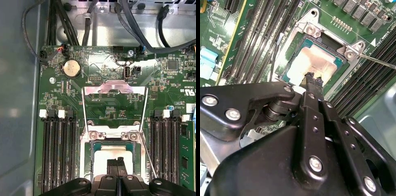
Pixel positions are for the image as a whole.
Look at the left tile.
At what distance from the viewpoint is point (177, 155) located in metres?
0.179

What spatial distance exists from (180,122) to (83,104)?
112mm

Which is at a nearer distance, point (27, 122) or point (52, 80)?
point (27, 122)

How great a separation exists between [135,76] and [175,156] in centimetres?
10.4

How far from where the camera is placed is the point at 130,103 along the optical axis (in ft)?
0.630

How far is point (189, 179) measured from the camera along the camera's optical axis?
15.7cm

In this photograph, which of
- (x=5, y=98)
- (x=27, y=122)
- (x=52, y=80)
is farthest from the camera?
(x=52, y=80)

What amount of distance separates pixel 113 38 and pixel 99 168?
6.42 inches

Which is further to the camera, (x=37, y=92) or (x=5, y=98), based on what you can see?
(x=37, y=92)

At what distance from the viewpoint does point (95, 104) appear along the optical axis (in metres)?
0.194

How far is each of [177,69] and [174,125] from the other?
0.068 metres

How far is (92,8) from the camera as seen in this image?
0.215 meters

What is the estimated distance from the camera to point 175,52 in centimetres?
19.6

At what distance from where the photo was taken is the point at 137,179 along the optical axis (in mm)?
105

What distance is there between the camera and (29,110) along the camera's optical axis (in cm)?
18.3

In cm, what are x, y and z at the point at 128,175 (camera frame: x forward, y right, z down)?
(11.3, 2.2, 5.5)

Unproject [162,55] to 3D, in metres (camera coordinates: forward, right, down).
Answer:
(0.196, 0.080, -0.053)
